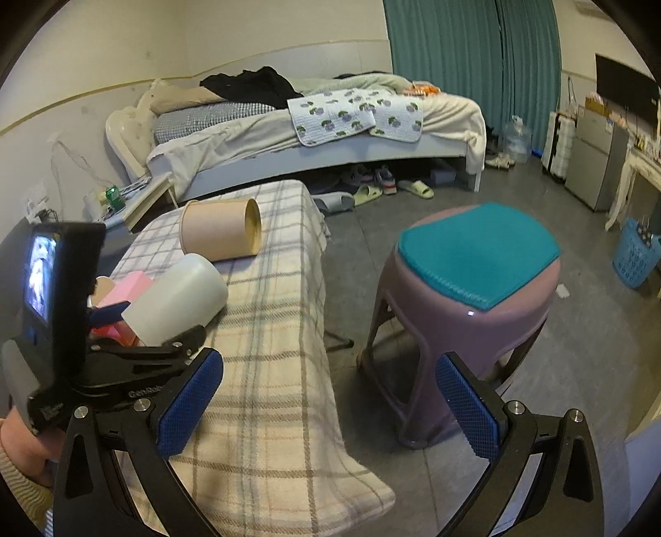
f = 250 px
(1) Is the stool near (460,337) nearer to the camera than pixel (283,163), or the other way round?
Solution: the stool near (460,337)
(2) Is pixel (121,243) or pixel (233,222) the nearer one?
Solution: pixel (233,222)
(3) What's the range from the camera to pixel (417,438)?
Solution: 501 mm
